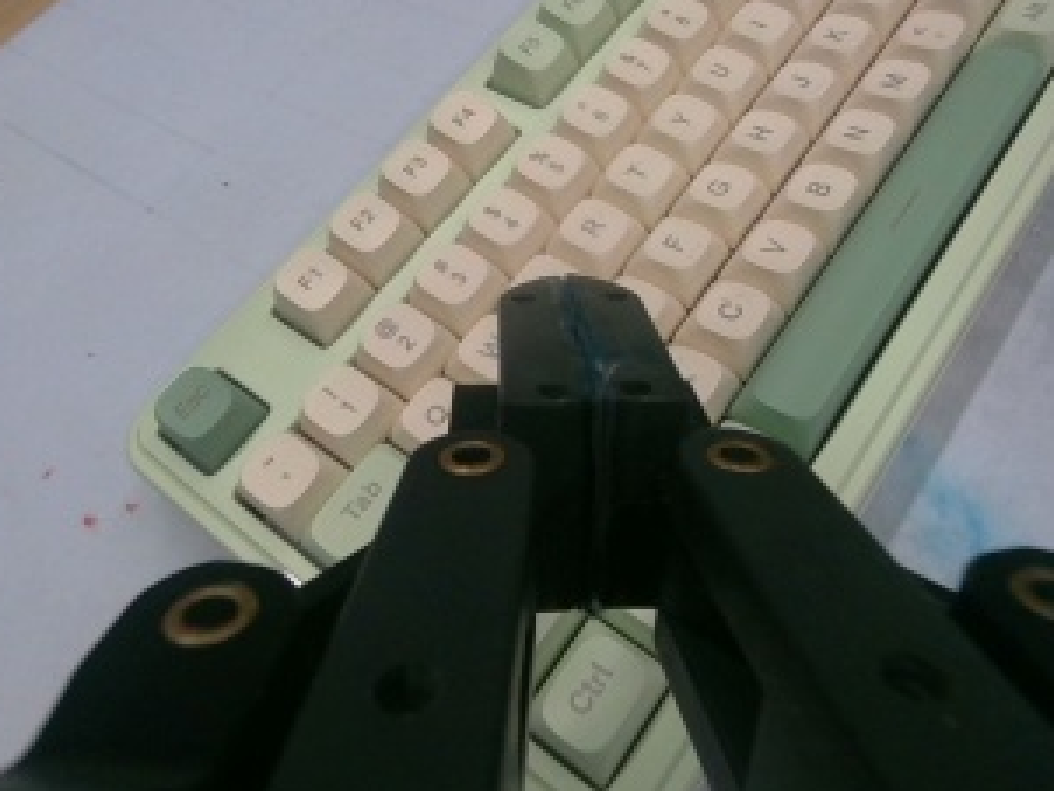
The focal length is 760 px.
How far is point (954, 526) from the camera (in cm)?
15.6
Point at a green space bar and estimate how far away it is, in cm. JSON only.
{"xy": [796, 390], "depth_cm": 14.8}
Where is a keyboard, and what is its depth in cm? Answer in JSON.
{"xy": [761, 145], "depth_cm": 17.6}
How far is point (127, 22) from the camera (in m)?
0.32
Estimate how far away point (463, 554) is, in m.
0.07
